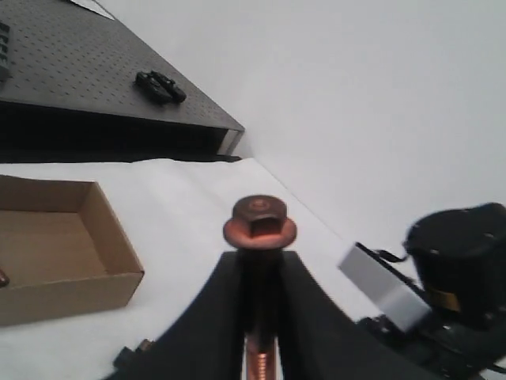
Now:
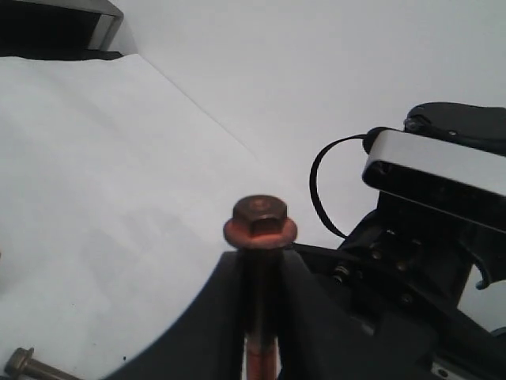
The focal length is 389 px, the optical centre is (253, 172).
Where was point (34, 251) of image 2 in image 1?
[163, 282]
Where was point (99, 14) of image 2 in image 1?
[227, 130]
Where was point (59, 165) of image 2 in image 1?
[186, 230]
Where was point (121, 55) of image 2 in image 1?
[240, 158]
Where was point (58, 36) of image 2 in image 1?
[197, 145]
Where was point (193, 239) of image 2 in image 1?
hidden
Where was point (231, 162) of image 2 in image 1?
[322, 246]
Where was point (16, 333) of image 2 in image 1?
[145, 330]
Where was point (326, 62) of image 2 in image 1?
[409, 162]
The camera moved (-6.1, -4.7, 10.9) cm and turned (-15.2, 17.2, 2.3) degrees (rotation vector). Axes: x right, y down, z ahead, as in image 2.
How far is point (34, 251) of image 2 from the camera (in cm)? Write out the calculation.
In image 1: (163, 282)
Lens distortion: small
Corrected for the turn = (163, 282) rotated by (15.2, -17.2, -2.3) degrees = (36, 188)
Parallax in y = 188 - 251 = -63 px
Pixels from centre = 188 - 172 = 16 px
Depth = (focal length · move down - pixels from centre · move ahead) / parallax = (389 · (-4.7) - 16 · 10.9) / (-63) = (-1828.3 - 174.4) / (-63) = -2002.7 / (-63) = 31.8 cm
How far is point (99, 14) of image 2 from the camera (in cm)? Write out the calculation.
In image 1: (227, 130)
Lens distortion: small
Corrected for the turn = (227, 130) rotated by (15.2, -17.2, -2.3) degrees = (92, 16)
Parallax in x = 92 - 99 = -7 px, too small to triangulate
Depth ≈ 68.6 cm
